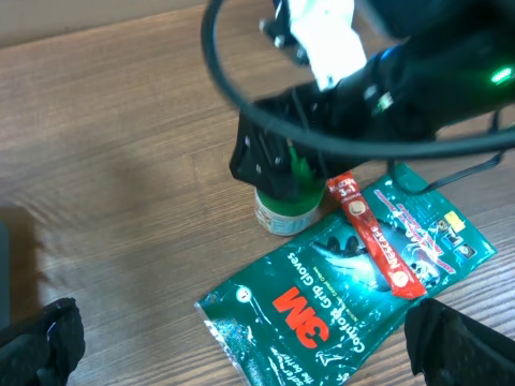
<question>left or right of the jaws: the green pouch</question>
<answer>Right.</answer>
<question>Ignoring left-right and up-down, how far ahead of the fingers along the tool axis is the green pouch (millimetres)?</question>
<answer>Approx. 180 millimetres.</answer>
